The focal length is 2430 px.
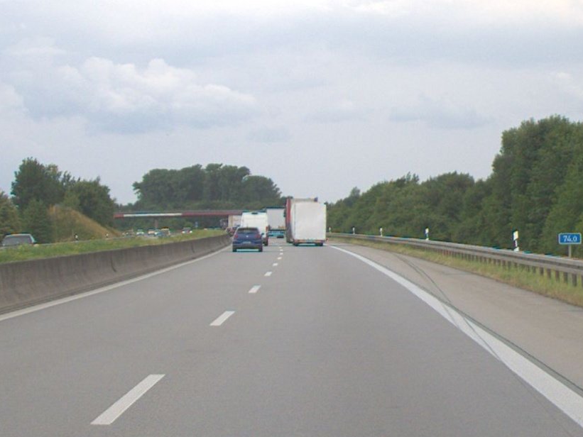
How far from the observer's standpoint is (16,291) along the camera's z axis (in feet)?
140

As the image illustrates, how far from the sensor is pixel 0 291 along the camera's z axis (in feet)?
133

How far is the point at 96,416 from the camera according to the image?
19326mm

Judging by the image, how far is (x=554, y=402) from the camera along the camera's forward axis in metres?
20.5
